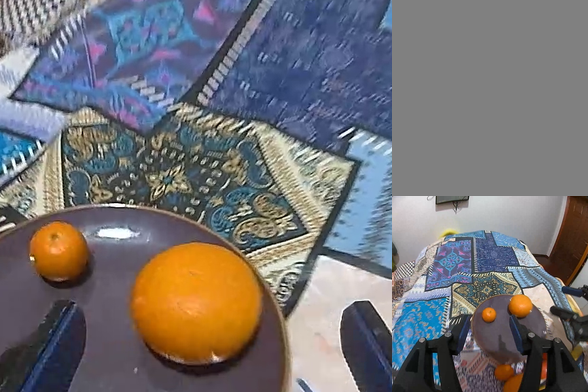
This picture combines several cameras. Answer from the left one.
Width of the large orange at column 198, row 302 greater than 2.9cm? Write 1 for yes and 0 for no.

1

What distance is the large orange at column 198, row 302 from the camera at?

19.0cm.

